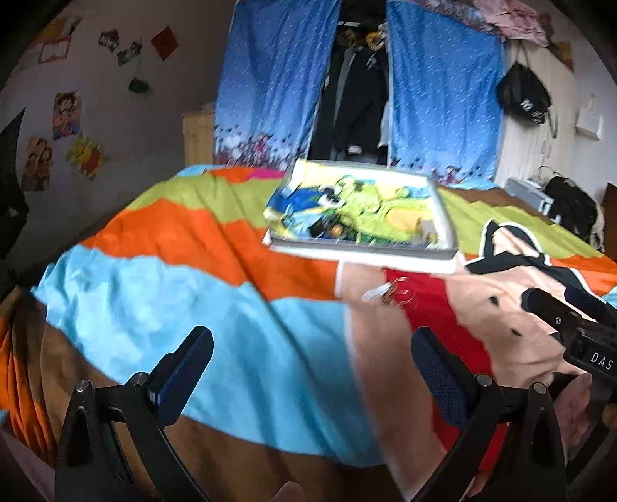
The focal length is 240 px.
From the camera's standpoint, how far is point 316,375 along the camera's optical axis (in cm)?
22.1

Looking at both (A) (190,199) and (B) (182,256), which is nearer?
(B) (182,256)

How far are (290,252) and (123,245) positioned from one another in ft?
1.081

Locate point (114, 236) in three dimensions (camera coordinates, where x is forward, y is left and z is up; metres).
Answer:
(0.367, 0.407, 0.050)

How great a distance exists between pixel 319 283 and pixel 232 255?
14.3 centimetres

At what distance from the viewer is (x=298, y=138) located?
1116mm

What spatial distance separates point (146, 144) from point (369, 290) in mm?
2355

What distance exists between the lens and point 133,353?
0.188m

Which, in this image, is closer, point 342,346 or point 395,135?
point 342,346

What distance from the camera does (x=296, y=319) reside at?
10.89 inches

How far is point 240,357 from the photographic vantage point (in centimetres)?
21.7

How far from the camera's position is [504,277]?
369mm

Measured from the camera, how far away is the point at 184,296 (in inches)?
10.40

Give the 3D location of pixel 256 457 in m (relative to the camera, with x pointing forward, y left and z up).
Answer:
(0.142, 0.044, -0.162)

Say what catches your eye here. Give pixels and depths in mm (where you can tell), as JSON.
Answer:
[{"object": "white tag", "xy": [376, 293], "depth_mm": 360}, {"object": "white tray", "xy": [363, 253], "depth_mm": 399}, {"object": "colourful striped blanket", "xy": [193, 239], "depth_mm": 381}, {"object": "black bag", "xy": [525, 97]}]

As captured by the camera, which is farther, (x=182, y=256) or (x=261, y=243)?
(x=261, y=243)

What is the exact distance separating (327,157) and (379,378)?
118.9 centimetres

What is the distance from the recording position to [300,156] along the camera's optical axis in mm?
1183
